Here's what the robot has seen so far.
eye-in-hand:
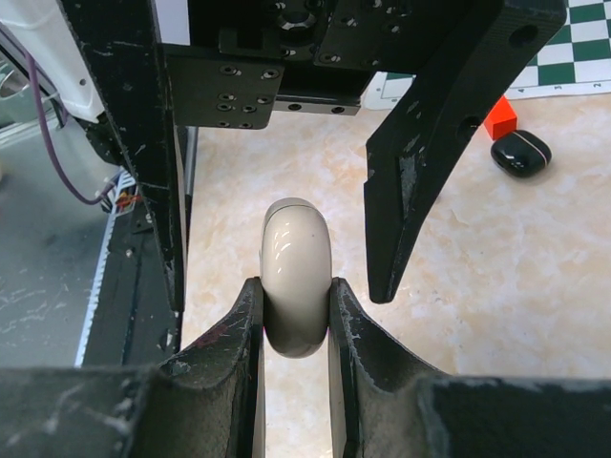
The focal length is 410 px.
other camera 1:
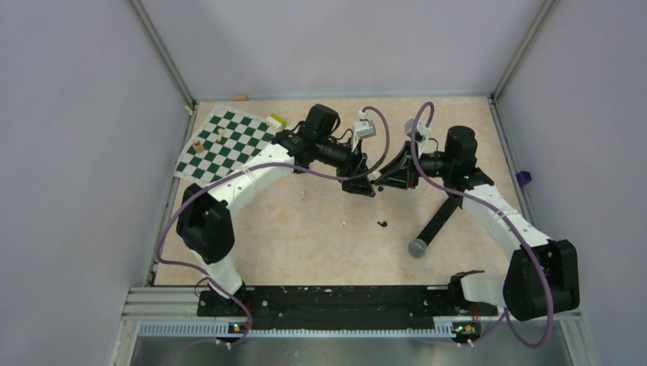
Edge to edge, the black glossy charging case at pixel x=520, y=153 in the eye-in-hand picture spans 5.1cm.
